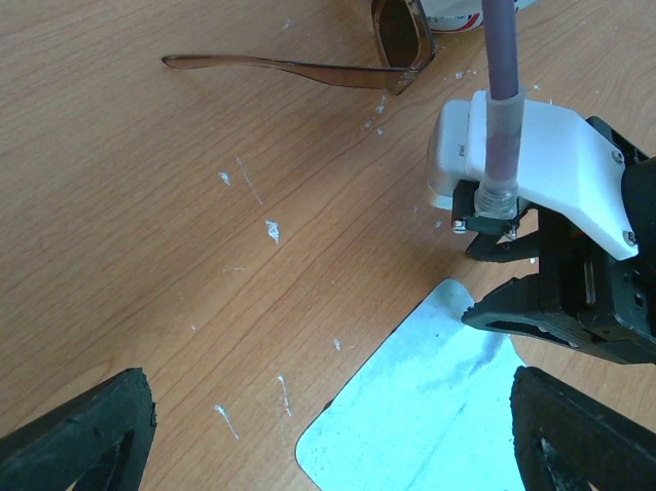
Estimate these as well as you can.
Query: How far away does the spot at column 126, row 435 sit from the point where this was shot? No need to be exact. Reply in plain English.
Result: Along the camera's viewing axis, the spot at column 126, row 435 is 84 mm out.
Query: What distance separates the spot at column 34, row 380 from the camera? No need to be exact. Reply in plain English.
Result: Judging by eye, the spot at column 34, row 380 is 166 mm from the camera.
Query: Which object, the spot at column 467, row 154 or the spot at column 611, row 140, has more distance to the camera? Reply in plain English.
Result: Of the spot at column 467, row 154 and the spot at column 611, row 140, the camera is farther from the spot at column 611, row 140.
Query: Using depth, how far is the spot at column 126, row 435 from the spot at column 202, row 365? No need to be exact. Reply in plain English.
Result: Measured point to point, the spot at column 126, row 435 and the spot at column 202, row 365 are 110 mm apart.
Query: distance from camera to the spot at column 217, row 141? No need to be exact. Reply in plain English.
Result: From the viewpoint of this photo, the spot at column 217, row 141 is 220 mm away.
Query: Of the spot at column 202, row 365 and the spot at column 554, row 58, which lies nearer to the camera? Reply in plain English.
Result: Of the spot at column 554, row 58 and the spot at column 202, row 365, the one nearer the lens is the spot at column 202, row 365.
